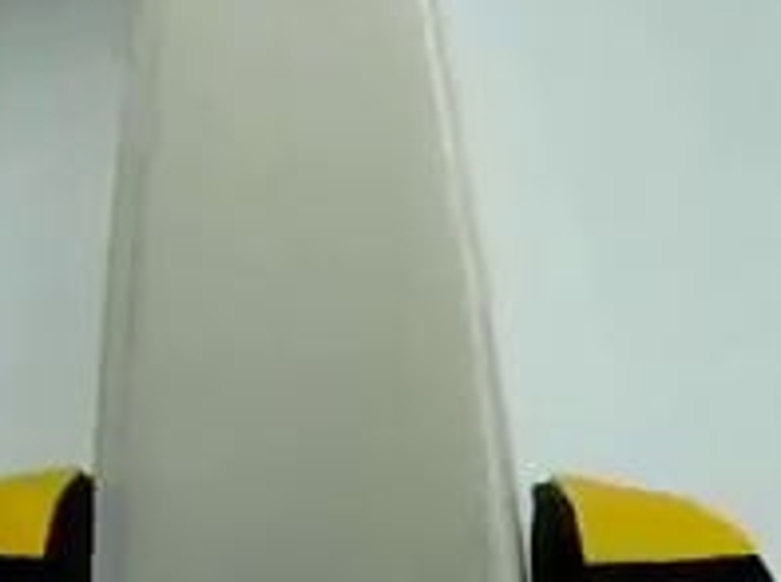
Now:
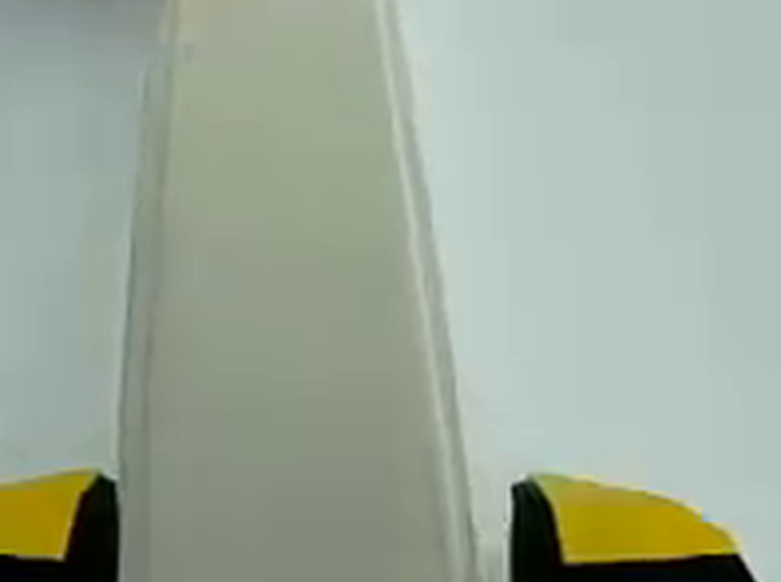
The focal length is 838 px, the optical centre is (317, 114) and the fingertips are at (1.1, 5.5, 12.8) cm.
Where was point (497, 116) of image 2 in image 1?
[512, 116]
